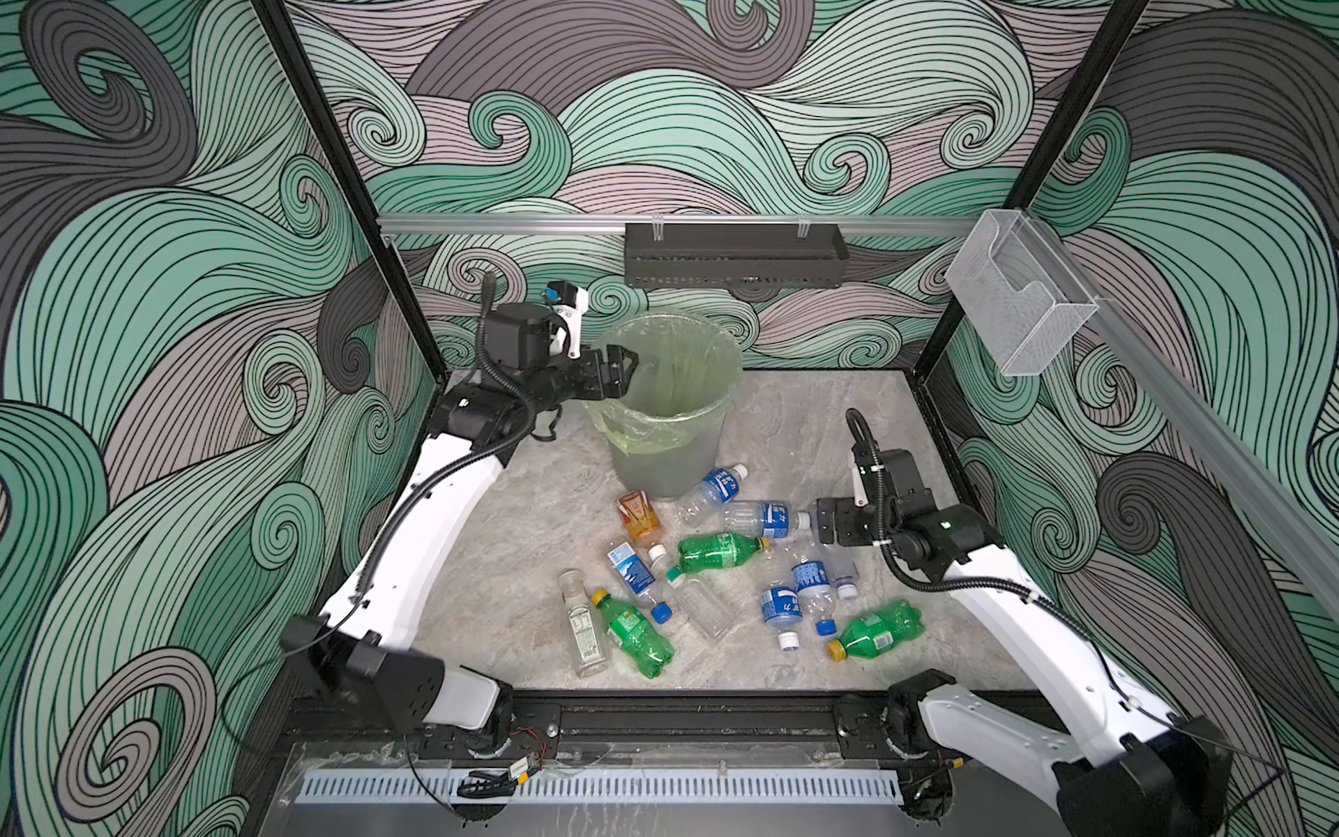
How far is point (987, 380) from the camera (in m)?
1.043
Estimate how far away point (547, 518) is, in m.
0.988
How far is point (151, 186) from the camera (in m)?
0.568
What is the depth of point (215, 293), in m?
0.645
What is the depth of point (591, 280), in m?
1.086
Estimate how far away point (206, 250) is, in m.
0.632
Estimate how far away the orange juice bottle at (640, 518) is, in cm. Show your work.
True span ~ 11.4 cm
Opposite edges: (625, 491), (656, 545)
Apparent span = sqrt((656 - 625)**2 + (545 - 491)**2) = 62 px
Focal length ~ 510 px
Distance from the camera = focal length * true span / apparent span = 510 * 11.4 / 62 = 93.8 cm
